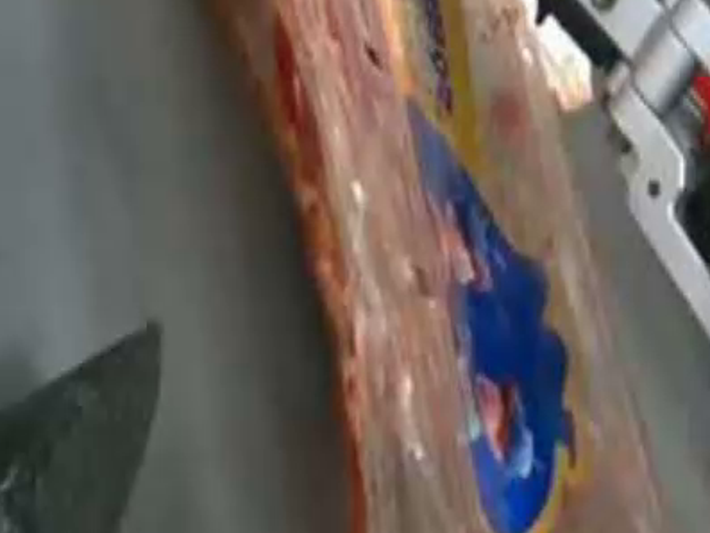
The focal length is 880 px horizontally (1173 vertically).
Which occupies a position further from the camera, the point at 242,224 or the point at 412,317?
the point at 242,224

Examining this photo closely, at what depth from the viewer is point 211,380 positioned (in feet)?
0.493

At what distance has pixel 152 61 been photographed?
168 mm

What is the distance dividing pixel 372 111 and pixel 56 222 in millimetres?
55

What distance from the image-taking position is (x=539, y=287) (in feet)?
0.639

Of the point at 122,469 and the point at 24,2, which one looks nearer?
the point at 122,469

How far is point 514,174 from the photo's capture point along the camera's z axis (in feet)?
0.669

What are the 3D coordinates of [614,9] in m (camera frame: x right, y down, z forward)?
(0.054, -0.040, 0.181)

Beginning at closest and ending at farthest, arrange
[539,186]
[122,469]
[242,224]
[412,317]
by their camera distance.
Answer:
[122,469]
[412,317]
[242,224]
[539,186]

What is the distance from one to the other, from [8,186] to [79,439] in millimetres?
43

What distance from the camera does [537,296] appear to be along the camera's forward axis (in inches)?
7.58

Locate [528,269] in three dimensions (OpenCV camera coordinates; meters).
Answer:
(0.039, 0.000, 0.194)

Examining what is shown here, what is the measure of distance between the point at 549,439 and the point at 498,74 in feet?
0.231

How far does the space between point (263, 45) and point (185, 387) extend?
58 mm

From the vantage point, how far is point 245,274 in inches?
6.54

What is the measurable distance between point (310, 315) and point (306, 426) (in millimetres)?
19

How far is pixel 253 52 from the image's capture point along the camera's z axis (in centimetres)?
18.2

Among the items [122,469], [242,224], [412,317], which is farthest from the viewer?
[242,224]

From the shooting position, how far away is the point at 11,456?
94 mm

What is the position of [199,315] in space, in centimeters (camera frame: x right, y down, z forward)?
(-2.6, 0.7, 15.3)

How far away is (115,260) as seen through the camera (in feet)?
0.472
